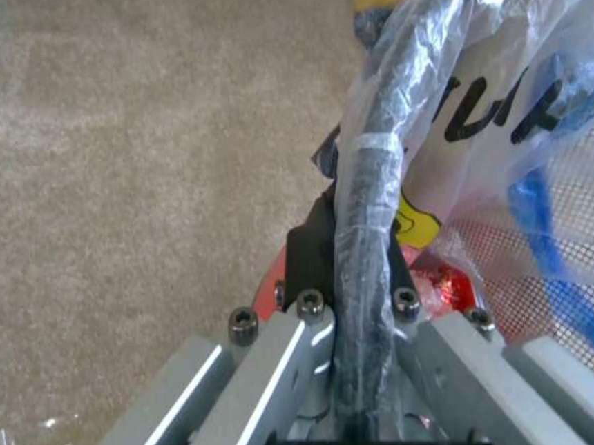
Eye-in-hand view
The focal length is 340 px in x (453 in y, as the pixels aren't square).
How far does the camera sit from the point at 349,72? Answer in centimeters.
72.6 cm
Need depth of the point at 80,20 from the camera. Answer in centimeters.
58.5 cm
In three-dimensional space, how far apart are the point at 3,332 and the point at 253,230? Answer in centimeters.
31.4 cm
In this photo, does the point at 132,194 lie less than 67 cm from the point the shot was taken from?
yes
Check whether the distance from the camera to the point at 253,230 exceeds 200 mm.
yes
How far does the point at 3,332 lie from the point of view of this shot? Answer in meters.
0.394 m
